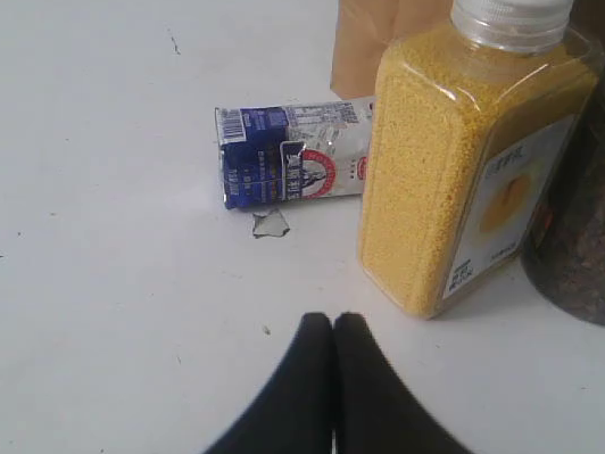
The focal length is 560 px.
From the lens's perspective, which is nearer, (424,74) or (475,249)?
(424,74)

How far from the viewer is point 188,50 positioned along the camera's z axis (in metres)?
0.455

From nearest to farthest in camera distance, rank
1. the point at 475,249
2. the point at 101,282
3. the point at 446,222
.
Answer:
the point at 446,222, the point at 475,249, the point at 101,282

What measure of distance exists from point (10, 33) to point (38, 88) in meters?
0.091

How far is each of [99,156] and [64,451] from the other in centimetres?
18.8

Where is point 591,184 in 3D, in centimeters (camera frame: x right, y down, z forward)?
(12.7, -1.8, 24.2)

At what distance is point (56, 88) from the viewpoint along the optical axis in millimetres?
413

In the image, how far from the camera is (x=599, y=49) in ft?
0.724

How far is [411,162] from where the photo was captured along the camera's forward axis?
22.1 cm

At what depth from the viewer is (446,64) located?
198mm

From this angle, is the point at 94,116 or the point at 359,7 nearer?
the point at 359,7

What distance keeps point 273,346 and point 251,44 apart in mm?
288

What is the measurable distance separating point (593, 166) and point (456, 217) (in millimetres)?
71

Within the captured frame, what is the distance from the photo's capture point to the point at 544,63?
19.7cm

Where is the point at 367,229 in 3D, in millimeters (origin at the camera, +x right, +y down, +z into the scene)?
(32, 1, 273)

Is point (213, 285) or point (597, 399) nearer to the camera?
point (597, 399)

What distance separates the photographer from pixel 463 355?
268 millimetres

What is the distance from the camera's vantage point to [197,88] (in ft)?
1.371

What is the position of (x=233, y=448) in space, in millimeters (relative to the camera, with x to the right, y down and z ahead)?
(-8, 27, 72)

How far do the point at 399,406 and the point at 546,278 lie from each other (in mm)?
235

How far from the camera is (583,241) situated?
25.9cm

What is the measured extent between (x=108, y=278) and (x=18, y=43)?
0.267 metres

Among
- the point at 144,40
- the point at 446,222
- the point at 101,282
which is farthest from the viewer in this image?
the point at 144,40
